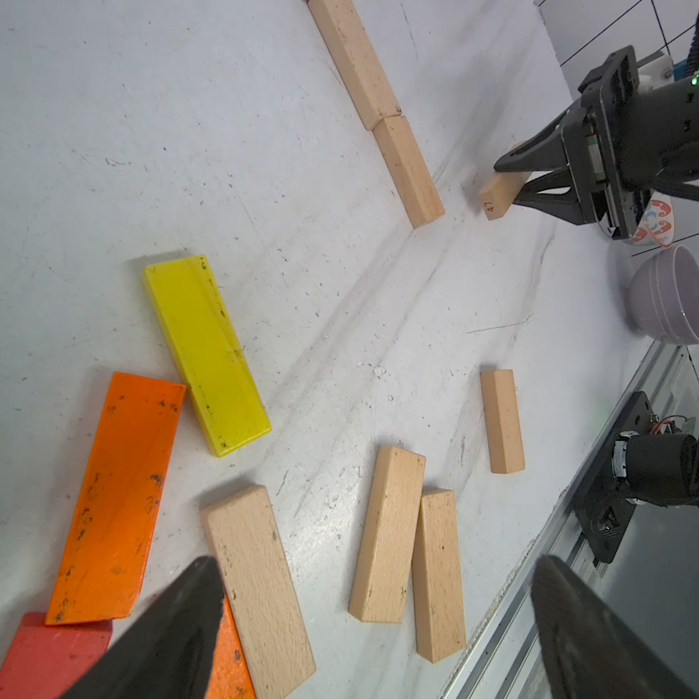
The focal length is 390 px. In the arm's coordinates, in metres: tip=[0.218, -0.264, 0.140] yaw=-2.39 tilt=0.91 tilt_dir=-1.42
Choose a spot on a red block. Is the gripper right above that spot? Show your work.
Red block: at (52, 653)
Spot straight below the gripper: (230, 518)
Error right in the picture ≈ -0.059 m
Error up in the picture ≈ -0.038 m
Picture right, in the arm's axes = (cos(yaw), sin(yaw)) = (cos(-2.39), sin(-2.39)) = (-0.731, -0.683)
Picture up, in the arm's axes = (-sin(yaw), cos(yaw)) = (0.683, -0.731)
Move = error right · picture right + error up · picture up = -0.059 · (-0.731, -0.683) + (-0.038) · (0.683, -0.731) = (0.017, 0.068) m
Goal = tip + move = (0.218, -0.264) + (0.017, 0.068) = (0.235, -0.196) m
Distance to move = √(0.017² + 0.068²) = 0.070 m
Lined up (within 0.02 m)? 0.070 ≥ 0.02, so no
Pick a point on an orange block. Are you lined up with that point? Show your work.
Orange block: at (102, 569)
Spot straight below the gripper: (230, 518)
Error right in the picture ≈ -0.047 m
Error up in the picture ≈ -0.014 m
Picture right, in the arm's axes = (cos(yaw), sin(yaw)) = (cos(-2.39), sin(-2.39)) = (-0.731, -0.683)
Picture up, in the arm's axes = (-sin(yaw), cos(yaw)) = (0.683, -0.731)
Move = error right · picture right + error up · picture up = -0.047 · (-0.731, -0.683) + (-0.014) · (0.683, -0.731) = (0.025, 0.042) m
Goal = tip + move = (0.218, -0.264) + (0.025, 0.042) = (0.243, -0.222) m
Distance to move = √(0.025² + 0.042²) = 0.049 m
Lined up (within 0.02 m)? 0.049 ≥ 0.02, so no
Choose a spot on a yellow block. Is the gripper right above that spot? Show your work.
Yellow block: at (183, 289)
Spot straight below the gripper: (230, 518)
Error right in the picture ≈ -0.029 m
Error up in the picture ≈ 0.097 m
Picture right, in the arm's axes = (cos(yaw), sin(yaw)) = (cos(-2.39), sin(-2.39)) = (-0.731, -0.683)
Picture up, in the arm's axes = (-sin(yaw), cos(yaw)) = (0.683, -0.731)
Move = error right · picture right + error up · picture up = -0.029 · (-0.731, -0.683) + 0.097 · (0.683, -0.731) = (0.087, -0.051) m
Goal = tip + move = (0.218, -0.264) + (0.087, -0.051) = (0.305, -0.315) m
Distance to move = √(0.087² + (-0.051)²) = 0.101 m
Lined up (within 0.02 m)? 0.101 ≥ 0.02, so no
